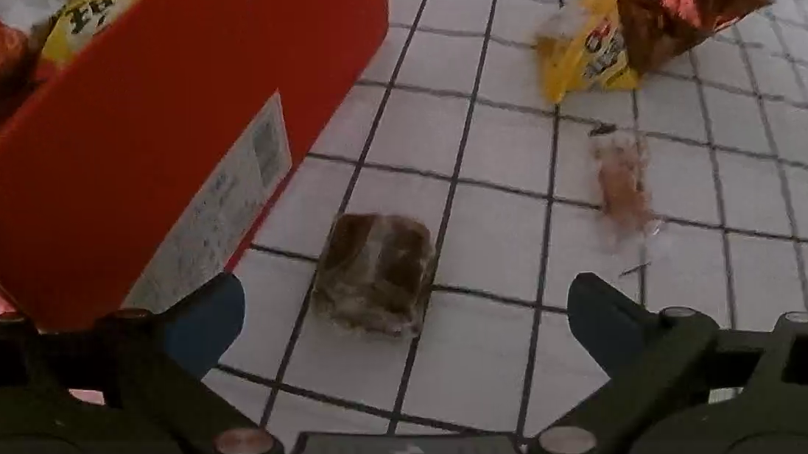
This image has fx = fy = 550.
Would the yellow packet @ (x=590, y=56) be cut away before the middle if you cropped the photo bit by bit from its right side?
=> yes
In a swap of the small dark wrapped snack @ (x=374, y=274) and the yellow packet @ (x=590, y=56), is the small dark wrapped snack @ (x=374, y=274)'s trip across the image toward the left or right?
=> right
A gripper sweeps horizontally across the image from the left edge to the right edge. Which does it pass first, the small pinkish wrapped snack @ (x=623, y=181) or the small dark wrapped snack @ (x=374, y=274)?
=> the small dark wrapped snack
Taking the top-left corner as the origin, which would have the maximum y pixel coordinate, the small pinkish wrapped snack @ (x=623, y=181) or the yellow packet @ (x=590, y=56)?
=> the small pinkish wrapped snack
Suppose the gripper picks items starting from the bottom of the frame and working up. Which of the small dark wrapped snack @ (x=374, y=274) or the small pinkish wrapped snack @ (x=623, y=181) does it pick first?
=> the small dark wrapped snack
